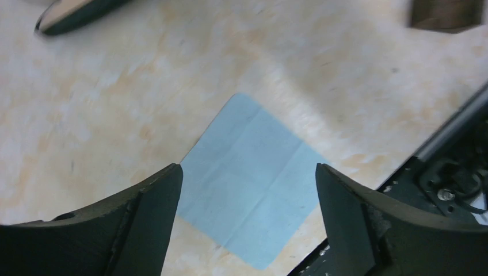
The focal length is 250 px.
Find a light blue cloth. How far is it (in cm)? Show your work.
Position in the image: (250, 199)
Edges: (208, 235), (289, 131)
Apparent size = √((289 - 208)² + (235 - 131)²) = 132 px
True size ≈ 13.4 cm
Distance from the camera = focal length · true size / apparent size = 250 · 13.4 / 132 = 25.4 cm
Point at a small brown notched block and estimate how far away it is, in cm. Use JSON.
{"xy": [449, 16], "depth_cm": 24.8}
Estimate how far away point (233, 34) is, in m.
0.239
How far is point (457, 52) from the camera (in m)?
0.273
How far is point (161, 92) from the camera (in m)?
0.234
